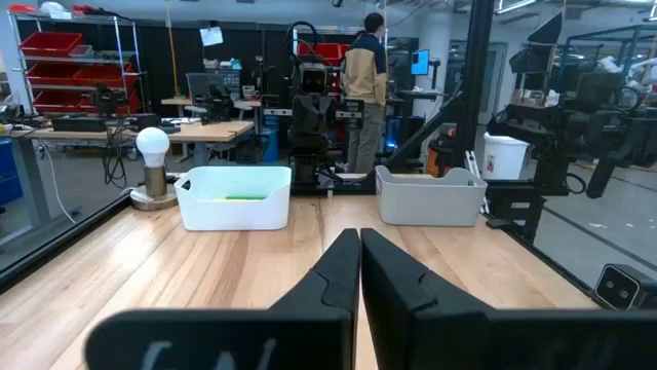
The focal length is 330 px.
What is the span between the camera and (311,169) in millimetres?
765

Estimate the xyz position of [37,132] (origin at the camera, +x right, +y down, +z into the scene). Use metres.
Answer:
(-1.649, -0.315, 1.847)

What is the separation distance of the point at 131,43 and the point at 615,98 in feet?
15.976

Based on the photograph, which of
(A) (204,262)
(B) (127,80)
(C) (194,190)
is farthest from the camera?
(B) (127,80)

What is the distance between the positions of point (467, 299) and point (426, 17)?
482.0cm

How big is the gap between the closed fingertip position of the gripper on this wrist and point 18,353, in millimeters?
392

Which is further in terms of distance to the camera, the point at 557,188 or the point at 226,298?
the point at 557,188

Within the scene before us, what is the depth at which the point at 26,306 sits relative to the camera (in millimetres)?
373

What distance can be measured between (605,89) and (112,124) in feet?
7.234

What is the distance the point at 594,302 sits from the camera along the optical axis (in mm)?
413

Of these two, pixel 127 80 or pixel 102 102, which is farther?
pixel 127 80

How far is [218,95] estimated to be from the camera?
2.453m

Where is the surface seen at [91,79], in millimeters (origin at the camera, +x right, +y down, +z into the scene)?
(-2809, -1273, 3862)

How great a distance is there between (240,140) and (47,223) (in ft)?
5.141

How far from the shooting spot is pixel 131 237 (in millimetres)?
542

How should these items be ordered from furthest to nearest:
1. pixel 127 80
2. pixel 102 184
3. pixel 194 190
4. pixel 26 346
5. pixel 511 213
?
pixel 127 80 → pixel 102 184 → pixel 511 213 → pixel 194 190 → pixel 26 346

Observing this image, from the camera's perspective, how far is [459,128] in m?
0.751

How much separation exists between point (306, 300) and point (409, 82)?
13.722 feet

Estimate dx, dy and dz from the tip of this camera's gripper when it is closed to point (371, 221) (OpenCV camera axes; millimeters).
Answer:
(66, 44, 528)

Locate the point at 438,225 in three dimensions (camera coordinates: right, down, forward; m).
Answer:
(0.201, 0.070, 0.621)

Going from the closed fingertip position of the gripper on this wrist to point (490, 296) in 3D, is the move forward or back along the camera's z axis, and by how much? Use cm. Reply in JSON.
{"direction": "forward", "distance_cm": 31.0}

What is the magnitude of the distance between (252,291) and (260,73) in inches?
167.43

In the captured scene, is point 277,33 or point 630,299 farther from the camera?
point 277,33

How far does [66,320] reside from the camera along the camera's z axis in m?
0.355

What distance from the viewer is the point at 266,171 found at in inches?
26.59

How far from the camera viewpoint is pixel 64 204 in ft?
8.644

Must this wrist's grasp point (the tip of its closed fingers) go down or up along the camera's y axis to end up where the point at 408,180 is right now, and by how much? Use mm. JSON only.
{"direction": "up", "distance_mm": 36}
